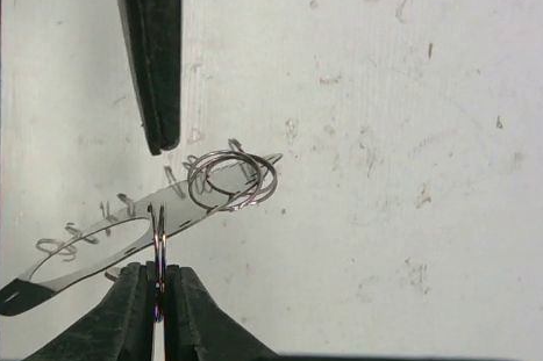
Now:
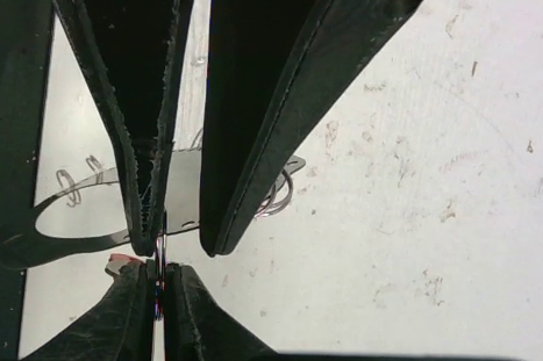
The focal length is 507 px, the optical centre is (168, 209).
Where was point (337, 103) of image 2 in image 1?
[294, 100]
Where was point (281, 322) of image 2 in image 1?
[264, 325]
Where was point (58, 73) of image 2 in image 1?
[9, 102]
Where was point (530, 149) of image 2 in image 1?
[500, 125]
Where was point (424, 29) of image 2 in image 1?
[374, 17]
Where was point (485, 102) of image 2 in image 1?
[446, 83]
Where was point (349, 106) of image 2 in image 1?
[306, 101]
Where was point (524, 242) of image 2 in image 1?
[507, 219]
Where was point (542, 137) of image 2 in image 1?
[510, 112]
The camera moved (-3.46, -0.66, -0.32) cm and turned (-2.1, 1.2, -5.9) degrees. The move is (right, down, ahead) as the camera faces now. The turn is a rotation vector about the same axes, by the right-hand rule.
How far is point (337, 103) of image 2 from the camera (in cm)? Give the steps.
Same point in image 1: (294, 100)
Lens distortion: small
Corrected for the turn = (294, 100) rotated by (2.1, -1.2, 5.9) degrees = (295, 94)
Shift in x = 295 - 337 = -42 px
Pixels from centre = 295 - 168 = 127 px
Depth = (focal length · move right - pixels from centre · move ahead) / shift = (507 · (-3.46) - 127 · (-0.32)) / (-42) = (-1754.22 - (-40.64)) / (-42) = -1713.58 / (-42) = 40.8 cm
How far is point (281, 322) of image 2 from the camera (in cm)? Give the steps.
Same point in image 1: (264, 325)
Lens distortion: small
Corrected for the turn = (264, 325) rotated by (2.1, -1.2, 5.9) degrees = (241, 314)
Shift in x = 241 - 281 = -40 px
Pixels from centre = 241 - 168 = 73 px
Depth = (focal length · move right - pixels from centre · move ahead) / shift = (507 · (-3.46) - 73 · (-0.32)) / (-40) = (-1754.22 - (-23.36)) / (-40) = -1730.86 / (-40) = 43.3 cm
